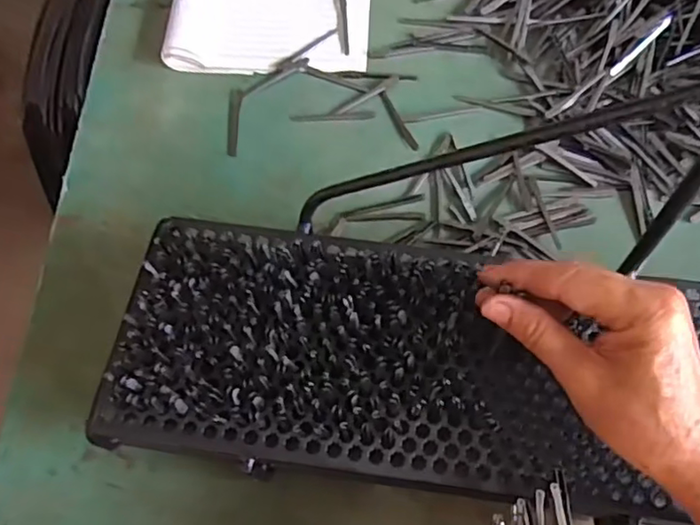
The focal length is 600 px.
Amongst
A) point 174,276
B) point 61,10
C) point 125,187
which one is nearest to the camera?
point 174,276

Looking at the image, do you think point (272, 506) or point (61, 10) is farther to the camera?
point (61, 10)

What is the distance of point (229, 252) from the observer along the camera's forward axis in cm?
37.3

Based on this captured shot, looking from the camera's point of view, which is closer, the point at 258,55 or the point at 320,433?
the point at 320,433

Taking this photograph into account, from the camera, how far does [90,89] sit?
53.6cm

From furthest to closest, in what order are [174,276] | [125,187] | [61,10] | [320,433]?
[61,10] > [125,187] > [174,276] > [320,433]

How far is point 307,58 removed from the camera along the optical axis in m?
0.537

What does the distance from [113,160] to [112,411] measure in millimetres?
241

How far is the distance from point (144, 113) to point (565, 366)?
41.5 centimetres

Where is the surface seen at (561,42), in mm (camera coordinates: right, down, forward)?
(183, -188, 514)

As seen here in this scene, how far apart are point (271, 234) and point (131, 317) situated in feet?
0.330

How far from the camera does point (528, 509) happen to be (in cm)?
27.6

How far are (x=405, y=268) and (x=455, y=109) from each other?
0.205 m

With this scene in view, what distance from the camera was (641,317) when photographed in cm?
24.7

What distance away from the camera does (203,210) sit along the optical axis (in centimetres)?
48.7

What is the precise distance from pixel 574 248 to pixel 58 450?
386mm

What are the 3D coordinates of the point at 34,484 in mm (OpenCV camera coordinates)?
(-205, 147, 399)

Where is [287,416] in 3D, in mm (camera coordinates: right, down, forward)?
(-34, 87, 331)

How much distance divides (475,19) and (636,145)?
18.3 centimetres

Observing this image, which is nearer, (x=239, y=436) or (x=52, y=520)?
(x=239, y=436)

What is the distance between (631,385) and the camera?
246 mm

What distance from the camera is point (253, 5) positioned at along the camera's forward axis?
0.555 meters

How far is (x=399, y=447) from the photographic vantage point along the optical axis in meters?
0.320
